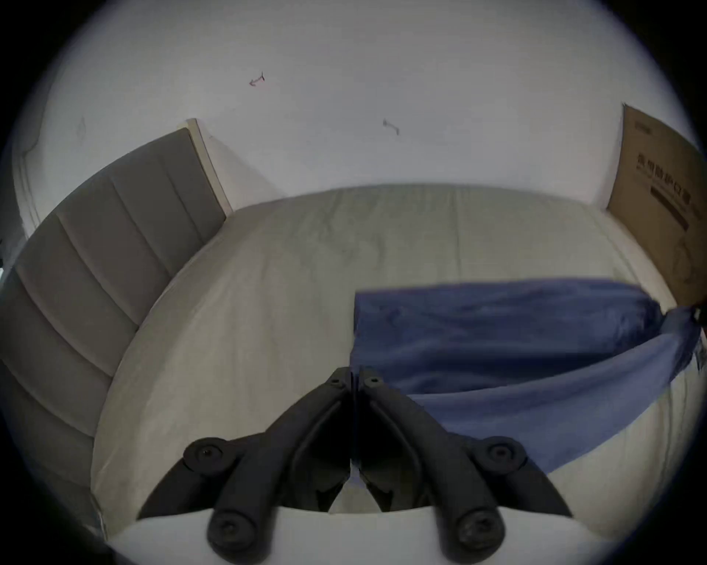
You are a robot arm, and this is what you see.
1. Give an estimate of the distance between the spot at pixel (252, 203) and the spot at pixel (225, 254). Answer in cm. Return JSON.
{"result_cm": 32.7}
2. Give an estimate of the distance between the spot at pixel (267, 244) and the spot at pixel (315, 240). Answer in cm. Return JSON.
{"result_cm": 10.9}
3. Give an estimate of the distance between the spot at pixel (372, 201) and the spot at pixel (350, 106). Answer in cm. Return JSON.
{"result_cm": 27.1}
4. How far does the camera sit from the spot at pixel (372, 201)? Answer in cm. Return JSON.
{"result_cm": 45.6}
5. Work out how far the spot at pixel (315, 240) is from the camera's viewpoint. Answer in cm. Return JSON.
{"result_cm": 37.2}
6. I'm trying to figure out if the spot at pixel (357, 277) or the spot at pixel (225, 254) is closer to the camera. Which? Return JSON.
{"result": "spot at pixel (357, 277)"}
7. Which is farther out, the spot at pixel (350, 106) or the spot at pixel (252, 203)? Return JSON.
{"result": "spot at pixel (252, 203)"}
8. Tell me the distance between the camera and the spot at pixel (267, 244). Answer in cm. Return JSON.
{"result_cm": 39.7}
